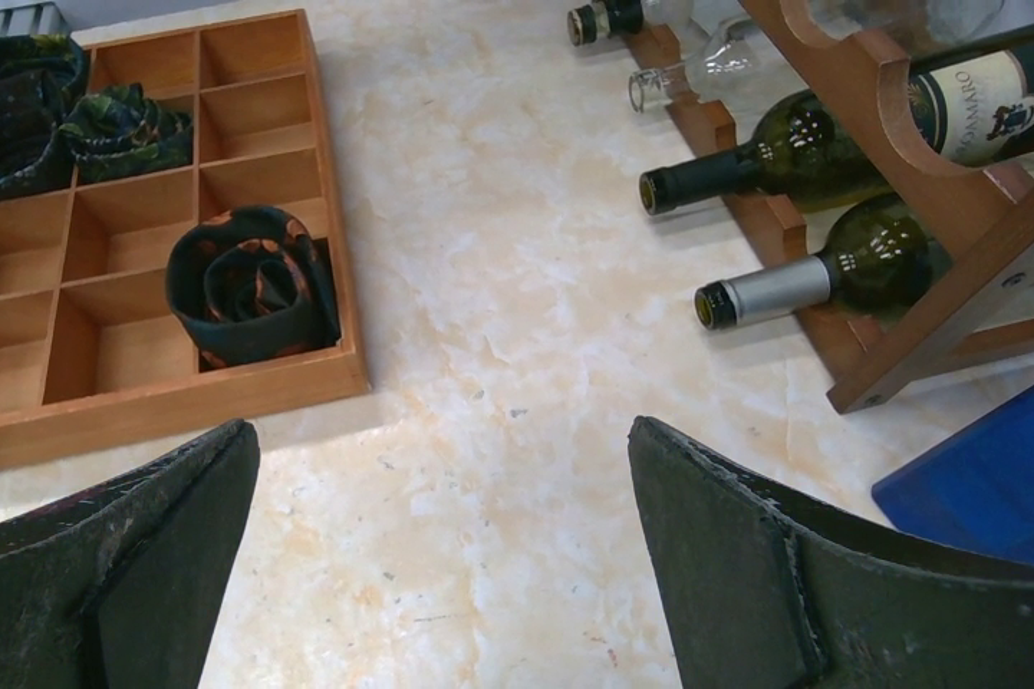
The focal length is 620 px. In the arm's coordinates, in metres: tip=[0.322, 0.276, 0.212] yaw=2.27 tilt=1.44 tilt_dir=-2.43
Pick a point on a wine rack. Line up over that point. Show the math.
Wine rack: at (994, 214)
Spot straight below the gripper: (458, 599)
Gap right in the picture: about 0.216 m
Gap up in the picture: about 0.114 m
Picture right, in the arm's axes = (cos(yaw), sin(yaw)) = (cos(2.27), sin(2.27)) = (-0.644, 0.765)
Picture up, in the arm's axes = (-sin(yaw), cos(yaw)) = (-0.765, -0.644)
Move = gap right * picture right + gap up * picture up = 0.216 * (-0.644, 0.765) + 0.114 * (-0.765, -0.644) = (-0.226, 0.092) m
Target = tip + move = (0.322, 0.276) + (-0.226, 0.092) = (0.096, 0.368) m
Length of the move = sqrt((-0.226)^2 + 0.092^2) = 0.244 m
Lined up to begin with (within 0.02 m)? 0.244 >= 0.02, so no
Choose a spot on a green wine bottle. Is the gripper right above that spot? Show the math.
Green wine bottle: at (990, 86)
Spot straight below the gripper: (458, 599)
Gap right in the picture: about 0.320 m
Gap up in the picture: about 0.268 m
Picture right, in the arm's axes = (cos(yaw), sin(yaw)) = (cos(2.27), sin(2.27)) = (-0.644, 0.765)
Picture up, in the arm's axes = (-sin(yaw), cos(yaw)) = (-0.765, -0.644)
Move = gap right * picture right + gap up * picture up = 0.320 * (-0.644, 0.765) + 0.268 * (-0.765, -0.644) = (-0.411, 0.072) m
Target = tip + move = (0.322, 0.276) + (-0.411, 0.072) = (-0.089, 0.348) m
Length of the move = sqrt((-0.411)^2 + 0.072^2) = 0.417 m
Lined up (within 0.02 m)? 0.417 >= 0.02, so no
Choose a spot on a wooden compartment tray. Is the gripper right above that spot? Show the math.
Wooden compartment tray: at (46, 369)
Spot straight below the gripper: (458, 599)
Gap right in the picture: about -0.228 m
Gap up in the picture: about 0.112 m
Picture right, in the arm's axes = (cos(yaw), sin(yaw)) = (cos(2.27), sin(2.27)) = (-0.644, 0.765)
Picture up, in the arm's axes = (-sin(yaw), cos(yaw)) = (-0.765, -0.644)
Move = gap right * picture right + gap up * picture up = -0.228 * (-0.644, 0.765) + 0.112 * (-0.765, -0.644) = (0.061, -0.247) m
Target = tip + move = (0.322, 0.276) + (0.061, -0.247) = (0.383, 0.029) m
Length of the move = sqrt(0.061^2 + (-0.247)^2) = 0.254 m
Lined up (within 0.02 m)? 0.254 >= 0.02, so no
